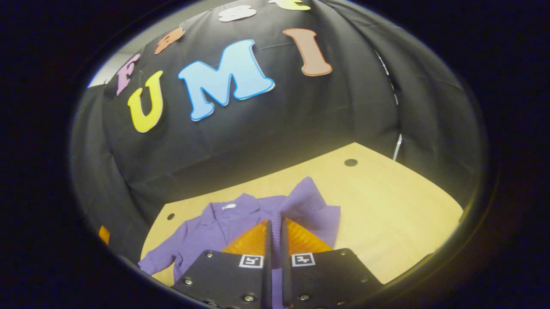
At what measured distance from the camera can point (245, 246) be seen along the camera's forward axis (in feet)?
0.27

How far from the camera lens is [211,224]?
0.38 metres

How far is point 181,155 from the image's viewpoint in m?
0.50

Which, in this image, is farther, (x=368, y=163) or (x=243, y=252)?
(x=368, y=163)

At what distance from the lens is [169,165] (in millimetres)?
513

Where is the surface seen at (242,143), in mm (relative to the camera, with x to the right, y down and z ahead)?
(-131, -62, 520)

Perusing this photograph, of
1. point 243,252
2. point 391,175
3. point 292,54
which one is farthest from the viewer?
point 292,54

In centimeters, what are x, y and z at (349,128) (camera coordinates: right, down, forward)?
(34.2, -15.8, 56.1)

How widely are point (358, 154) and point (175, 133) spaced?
78.9 centimetres

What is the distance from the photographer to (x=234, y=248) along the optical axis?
77mm

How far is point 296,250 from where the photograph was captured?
0.07 m

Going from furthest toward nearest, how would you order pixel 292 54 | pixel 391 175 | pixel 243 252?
pixel 292 54
pixel 391 175
pixel 243 252

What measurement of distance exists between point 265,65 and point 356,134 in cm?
53.2

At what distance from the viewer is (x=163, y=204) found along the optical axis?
578 millimetres

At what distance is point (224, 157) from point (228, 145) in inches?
2.44

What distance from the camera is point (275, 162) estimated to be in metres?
0.58

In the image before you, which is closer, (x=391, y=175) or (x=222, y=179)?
(x=391, y=175)

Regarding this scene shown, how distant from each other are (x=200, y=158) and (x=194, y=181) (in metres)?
0.14

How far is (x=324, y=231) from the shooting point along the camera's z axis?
8.48 inches

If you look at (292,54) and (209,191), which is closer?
(292,54)

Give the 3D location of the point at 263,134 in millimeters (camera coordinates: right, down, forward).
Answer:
(-47, -102, 516)

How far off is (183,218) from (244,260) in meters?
0.58

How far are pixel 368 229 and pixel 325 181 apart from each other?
24.1 centimetres
